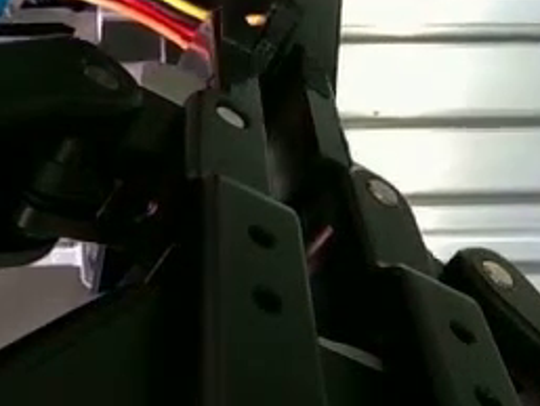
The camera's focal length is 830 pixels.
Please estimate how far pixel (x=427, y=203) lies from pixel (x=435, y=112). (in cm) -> around 4.7 cm
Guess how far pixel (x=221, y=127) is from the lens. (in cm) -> around 11.8 cm
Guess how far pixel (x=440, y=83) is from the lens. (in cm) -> around 36.7 cm
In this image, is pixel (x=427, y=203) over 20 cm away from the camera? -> yes
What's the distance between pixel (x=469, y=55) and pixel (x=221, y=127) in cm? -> around 26.6 cm
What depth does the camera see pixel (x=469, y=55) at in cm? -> around 36.2 cm
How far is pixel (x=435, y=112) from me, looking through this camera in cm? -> around 37.4 cm
